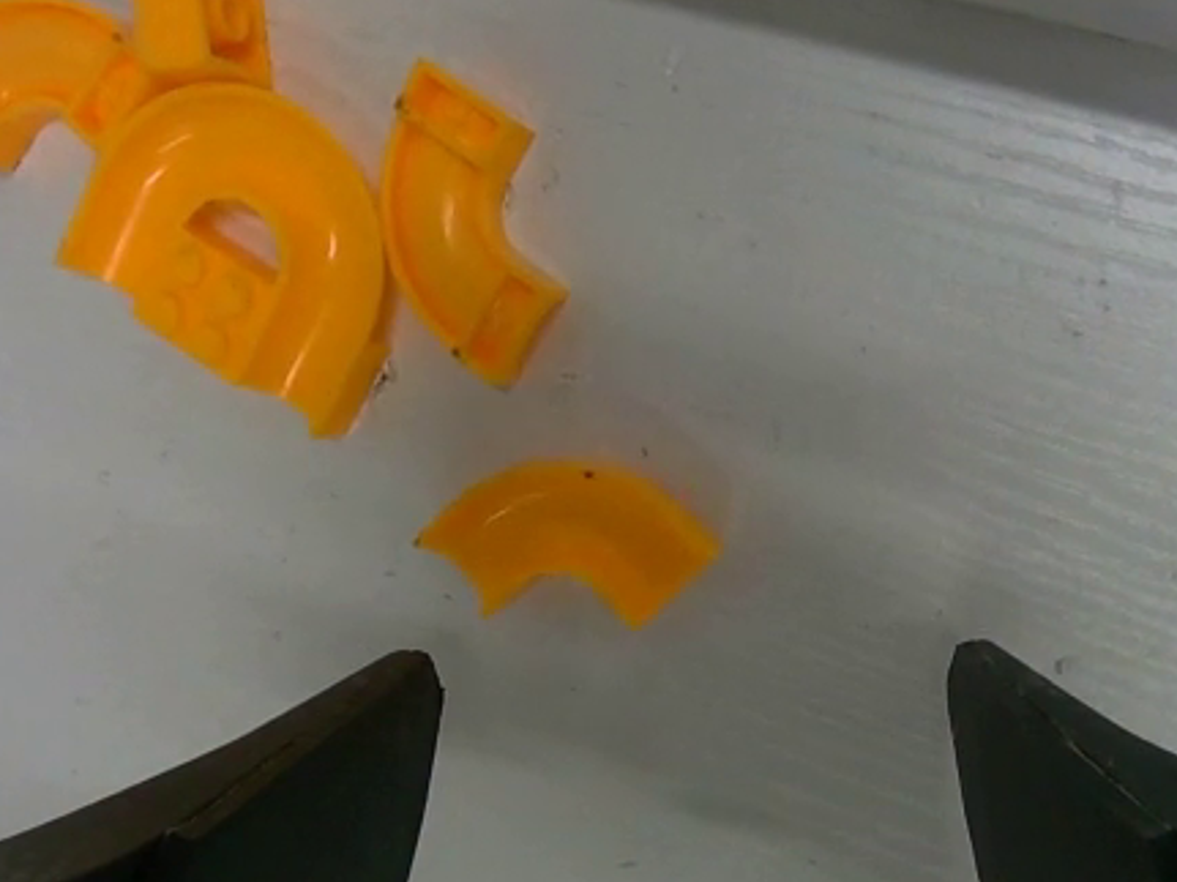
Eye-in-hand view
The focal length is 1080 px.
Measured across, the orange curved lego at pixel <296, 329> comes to 47 millimeters.
